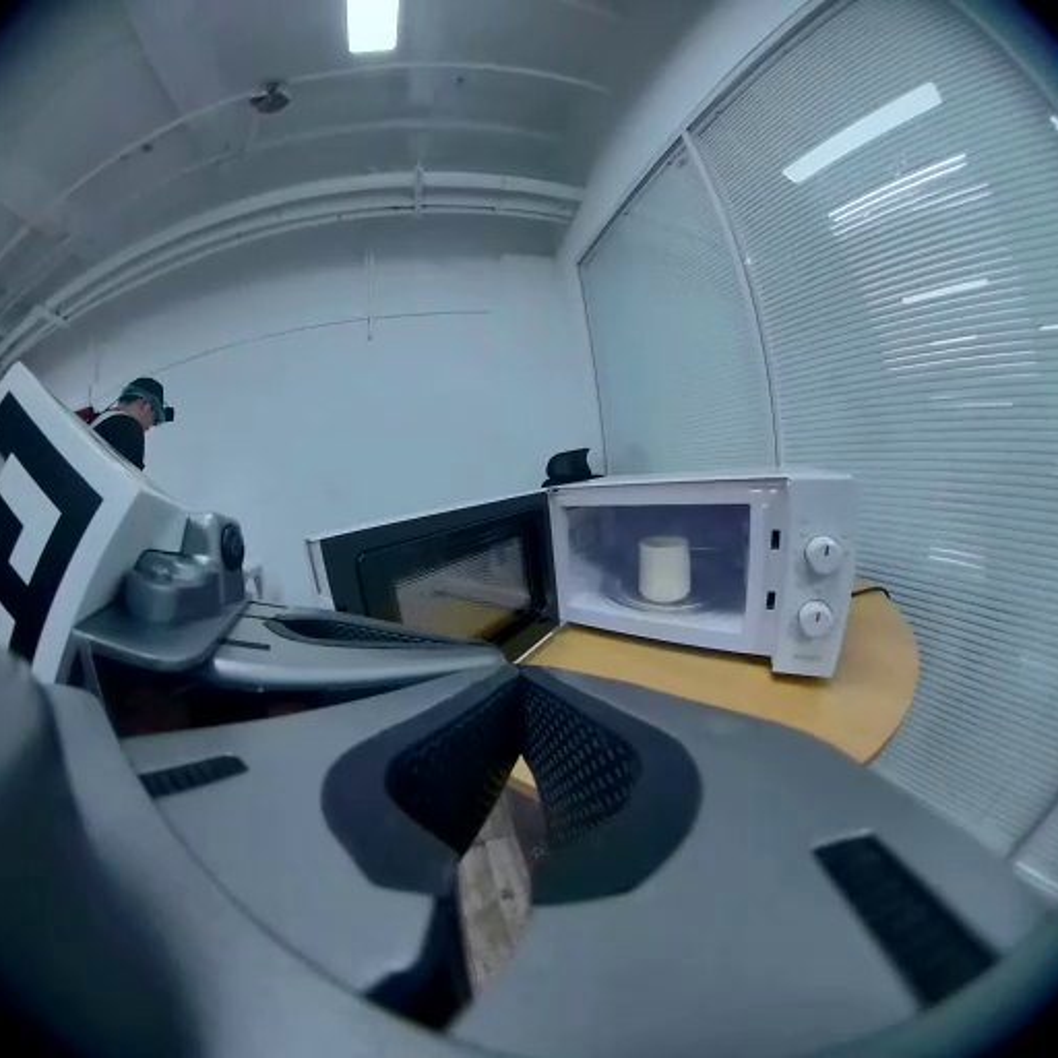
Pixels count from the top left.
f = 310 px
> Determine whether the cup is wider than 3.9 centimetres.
yes
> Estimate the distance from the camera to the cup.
The camera is 47.6 centimetres from the cup.
